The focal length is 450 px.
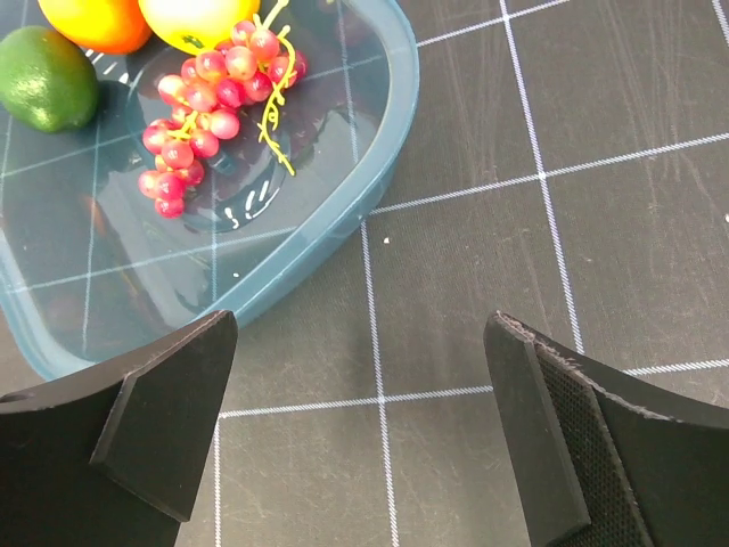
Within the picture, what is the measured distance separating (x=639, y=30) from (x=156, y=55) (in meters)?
0.346

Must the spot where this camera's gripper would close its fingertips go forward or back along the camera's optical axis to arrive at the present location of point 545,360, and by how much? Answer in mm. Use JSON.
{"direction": "back", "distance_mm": 45}

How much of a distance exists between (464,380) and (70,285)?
294mm

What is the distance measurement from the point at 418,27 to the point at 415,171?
103mm

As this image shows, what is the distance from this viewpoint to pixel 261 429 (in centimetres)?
25.9

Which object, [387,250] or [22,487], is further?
[387,250]

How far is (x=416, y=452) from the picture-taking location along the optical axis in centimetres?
23.0

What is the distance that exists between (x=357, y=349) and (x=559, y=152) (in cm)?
15.7

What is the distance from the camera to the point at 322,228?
19.0cm

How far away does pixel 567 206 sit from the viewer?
236 millimetres

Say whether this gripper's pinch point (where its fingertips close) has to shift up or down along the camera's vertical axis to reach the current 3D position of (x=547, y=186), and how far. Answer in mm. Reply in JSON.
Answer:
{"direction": "up", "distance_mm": 65}

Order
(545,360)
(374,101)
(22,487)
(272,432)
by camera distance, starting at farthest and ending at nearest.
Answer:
1. (374,101)
2. (272,432)
3. (545,360)
4. (22,487)

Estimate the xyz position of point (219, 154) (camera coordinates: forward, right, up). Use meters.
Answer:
(0.316, -0.105, 0.084)

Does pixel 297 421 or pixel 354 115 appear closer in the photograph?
pixel 297 421

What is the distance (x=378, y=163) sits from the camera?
18.9 centimetres

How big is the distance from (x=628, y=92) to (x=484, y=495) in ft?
0.737

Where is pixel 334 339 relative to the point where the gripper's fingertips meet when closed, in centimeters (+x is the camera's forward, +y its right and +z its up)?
(10.9, -1.6, -2.0)

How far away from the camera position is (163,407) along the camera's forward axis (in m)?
0.099

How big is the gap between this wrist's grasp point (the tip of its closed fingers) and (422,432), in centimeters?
10.9

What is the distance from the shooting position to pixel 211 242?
300 mm

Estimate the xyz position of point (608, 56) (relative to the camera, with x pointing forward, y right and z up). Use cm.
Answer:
(24.8, 13.7, 12.2)

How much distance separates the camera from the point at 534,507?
0.109 metres

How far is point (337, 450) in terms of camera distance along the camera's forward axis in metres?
0.242

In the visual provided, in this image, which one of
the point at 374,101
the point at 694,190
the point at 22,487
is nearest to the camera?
the point at 22,487

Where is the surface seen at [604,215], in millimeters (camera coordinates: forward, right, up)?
(229, 123, 29)

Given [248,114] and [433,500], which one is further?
[248,114]

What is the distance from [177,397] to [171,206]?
0.709 ft
